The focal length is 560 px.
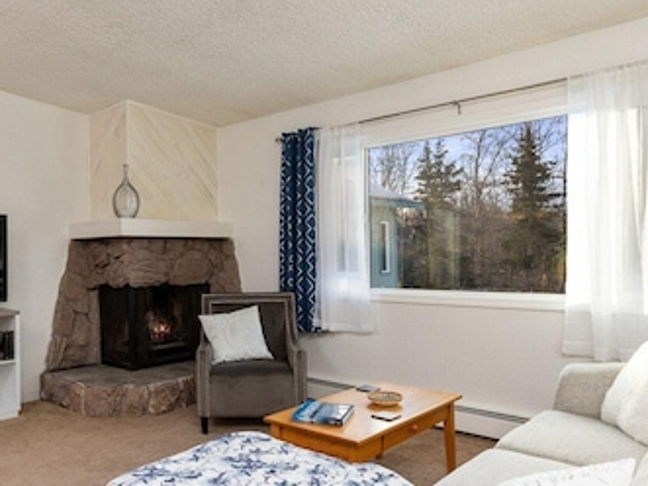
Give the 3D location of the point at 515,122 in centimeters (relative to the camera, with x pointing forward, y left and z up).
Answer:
(379, -113, 74)

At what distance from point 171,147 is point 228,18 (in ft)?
5.91

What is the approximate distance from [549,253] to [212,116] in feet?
9.06

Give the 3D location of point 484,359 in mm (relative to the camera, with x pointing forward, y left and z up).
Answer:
(3779, -966, -739)

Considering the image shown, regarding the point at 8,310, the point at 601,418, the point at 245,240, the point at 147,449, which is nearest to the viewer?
the point at 601,418

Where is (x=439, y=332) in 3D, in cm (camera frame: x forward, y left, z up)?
(394, -73, -60)

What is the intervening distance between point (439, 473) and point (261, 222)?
8.21ft

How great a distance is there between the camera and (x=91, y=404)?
145 inches

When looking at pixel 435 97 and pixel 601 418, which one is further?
pixel 435 97

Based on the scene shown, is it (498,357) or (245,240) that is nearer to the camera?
(498,357)

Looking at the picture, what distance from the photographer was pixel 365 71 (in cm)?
388

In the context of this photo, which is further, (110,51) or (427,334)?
(427,334)

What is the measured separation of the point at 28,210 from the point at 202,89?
5.47ft

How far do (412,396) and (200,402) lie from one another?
1.31 m

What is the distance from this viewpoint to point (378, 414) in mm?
2692

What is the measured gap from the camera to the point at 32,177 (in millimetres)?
4089

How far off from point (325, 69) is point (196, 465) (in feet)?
9.17

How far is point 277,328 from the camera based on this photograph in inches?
160

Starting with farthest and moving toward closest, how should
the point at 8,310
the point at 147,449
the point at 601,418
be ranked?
the point at 8,310, the point at 147,449, the point at 601,418

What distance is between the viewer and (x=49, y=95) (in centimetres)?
402

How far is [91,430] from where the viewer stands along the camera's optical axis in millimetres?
3404

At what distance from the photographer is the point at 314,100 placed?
4.44m

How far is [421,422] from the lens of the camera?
277 centimetres
